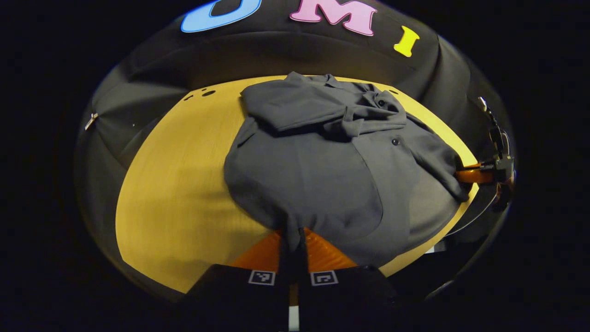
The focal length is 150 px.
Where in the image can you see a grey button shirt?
[313,171]

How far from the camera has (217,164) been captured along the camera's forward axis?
19.7cm

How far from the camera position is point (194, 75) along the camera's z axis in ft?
1.264

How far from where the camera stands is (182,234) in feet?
0.403

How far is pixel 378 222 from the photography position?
135 millimetres

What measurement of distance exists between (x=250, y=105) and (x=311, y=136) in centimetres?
15.0

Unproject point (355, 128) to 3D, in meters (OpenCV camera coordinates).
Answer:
(0.093, -0.070, 0.202)

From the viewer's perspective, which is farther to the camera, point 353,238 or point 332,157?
point 332,157

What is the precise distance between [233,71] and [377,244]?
0.716 m

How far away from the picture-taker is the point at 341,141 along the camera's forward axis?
21.9cm

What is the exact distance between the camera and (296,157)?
199 millimetres

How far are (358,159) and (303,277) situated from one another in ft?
0.596

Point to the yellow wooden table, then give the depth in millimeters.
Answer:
[175,184], 169 millimeters

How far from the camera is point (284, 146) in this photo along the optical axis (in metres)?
0.213

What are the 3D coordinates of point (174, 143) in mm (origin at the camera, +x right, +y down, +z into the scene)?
(-256, -63, 236)

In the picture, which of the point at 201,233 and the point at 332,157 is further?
the point at 332,157

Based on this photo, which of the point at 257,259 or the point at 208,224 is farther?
the point at 208,224

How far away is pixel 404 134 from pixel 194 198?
15.04 inches

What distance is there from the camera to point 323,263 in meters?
0.077
